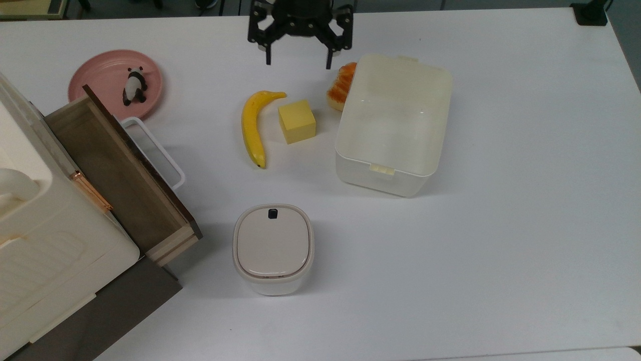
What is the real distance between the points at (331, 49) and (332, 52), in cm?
1.1
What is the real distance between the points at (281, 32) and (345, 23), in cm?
9.0
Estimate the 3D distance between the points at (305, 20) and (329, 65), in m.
0.092
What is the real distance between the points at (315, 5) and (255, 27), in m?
0.103
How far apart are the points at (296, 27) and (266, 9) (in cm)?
4.6
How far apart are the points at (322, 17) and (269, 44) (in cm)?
9.1
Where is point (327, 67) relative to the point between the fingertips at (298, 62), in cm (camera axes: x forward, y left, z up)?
-0.7, -4.6, -1.0
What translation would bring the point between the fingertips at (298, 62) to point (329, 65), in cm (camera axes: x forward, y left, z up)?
-0.9, -4.8, -0.8
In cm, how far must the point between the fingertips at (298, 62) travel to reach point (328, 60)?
5.0
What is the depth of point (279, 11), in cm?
60.3
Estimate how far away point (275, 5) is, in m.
0.600
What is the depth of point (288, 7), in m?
0.571
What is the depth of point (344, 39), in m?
0.643
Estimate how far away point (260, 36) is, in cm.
64.6
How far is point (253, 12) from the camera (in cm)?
60.4
